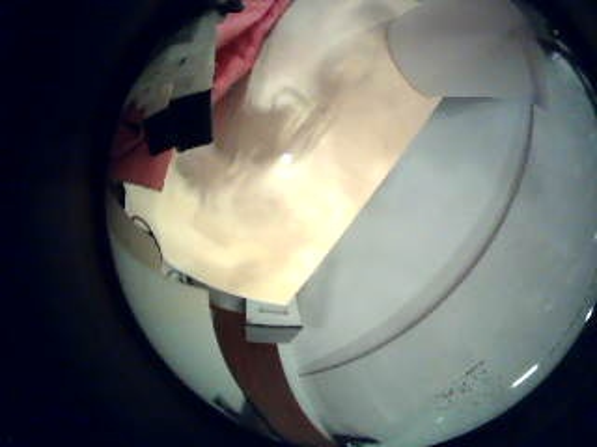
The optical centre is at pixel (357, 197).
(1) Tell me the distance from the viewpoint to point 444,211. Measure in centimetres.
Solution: Approximately 55.4 centimetres.
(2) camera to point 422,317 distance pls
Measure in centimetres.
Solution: Approximately 41.2 centimetres.
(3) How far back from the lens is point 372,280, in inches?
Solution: Approximately 25.9 inches.
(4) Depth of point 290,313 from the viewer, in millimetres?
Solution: Approximately 692 millimetres.
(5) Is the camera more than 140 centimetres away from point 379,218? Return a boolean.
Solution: False
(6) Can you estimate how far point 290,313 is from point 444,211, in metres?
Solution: Approximately 1.108 metres.
